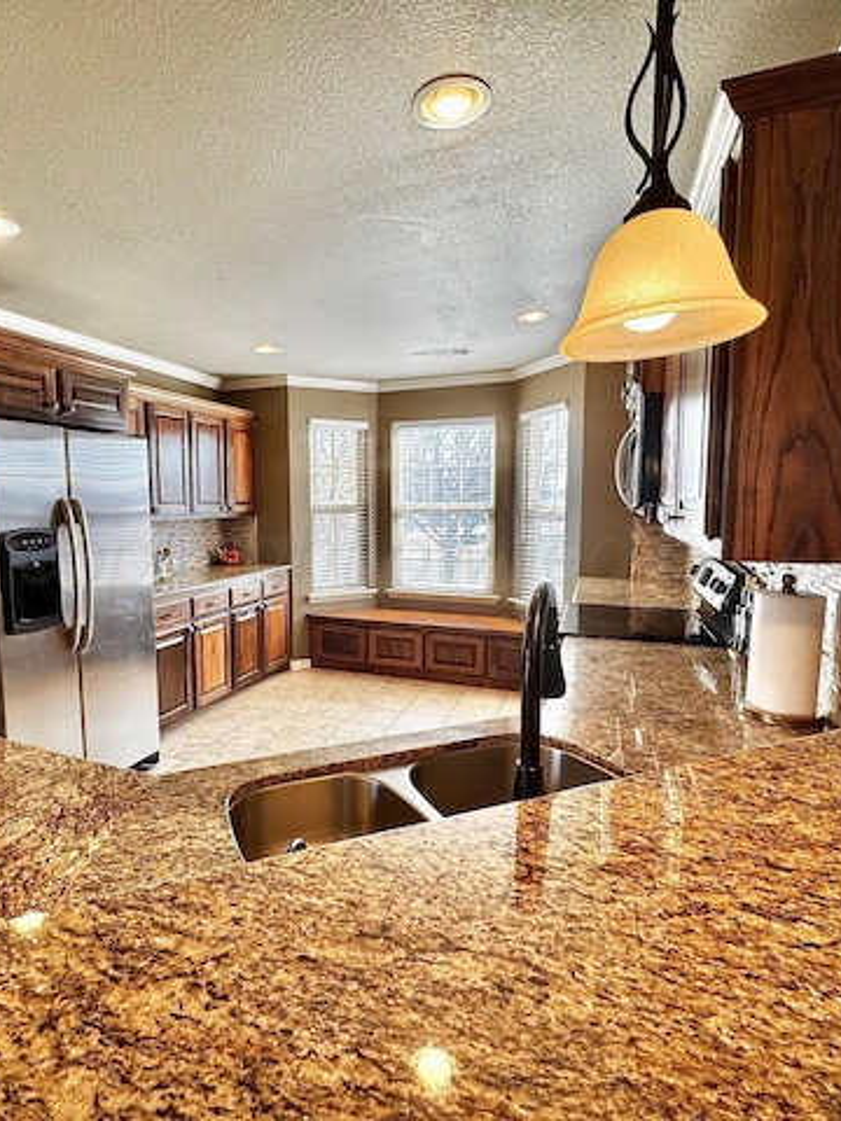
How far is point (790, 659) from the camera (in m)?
1.495
